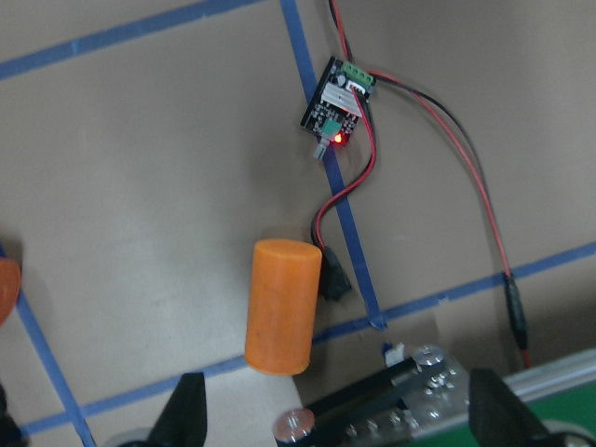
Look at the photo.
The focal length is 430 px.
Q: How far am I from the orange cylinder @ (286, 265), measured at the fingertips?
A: 119 mm from the fingertips.
